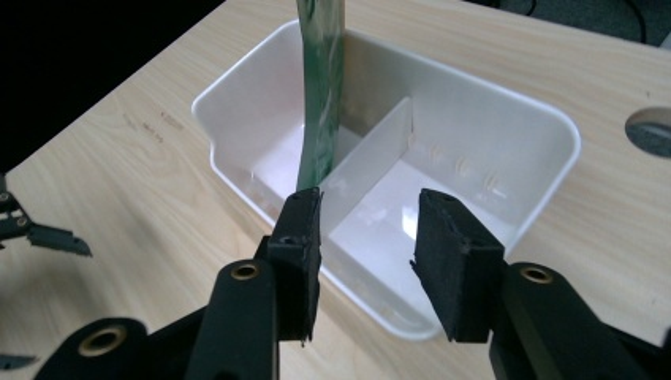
depth at pixel (269,18): 0.464 m
pixel (138,279) camera depth: 0.305 m
more distant of pixel (255,287) / pixel (496,37): Pixel (496,37)
range to pixel (333,217): 0.273 m
